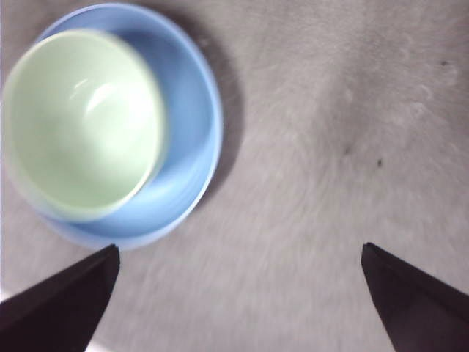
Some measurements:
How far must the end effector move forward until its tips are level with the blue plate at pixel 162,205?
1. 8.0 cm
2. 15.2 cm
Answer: 2. 15.2 cm
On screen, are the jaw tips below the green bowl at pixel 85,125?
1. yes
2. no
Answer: 1. yes
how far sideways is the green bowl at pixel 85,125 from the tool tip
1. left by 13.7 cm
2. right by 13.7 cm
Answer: 1. left by 13.7 cm
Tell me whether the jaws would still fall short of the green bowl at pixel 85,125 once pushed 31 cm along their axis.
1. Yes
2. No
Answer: 2. No
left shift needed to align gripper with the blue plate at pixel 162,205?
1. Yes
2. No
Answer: 1. Yes
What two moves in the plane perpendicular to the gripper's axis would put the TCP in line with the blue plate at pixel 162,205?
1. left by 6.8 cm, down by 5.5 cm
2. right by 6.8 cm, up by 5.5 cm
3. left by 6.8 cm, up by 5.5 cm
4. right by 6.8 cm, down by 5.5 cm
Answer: 1. left by 6.8 cm, down by 5.5 cm
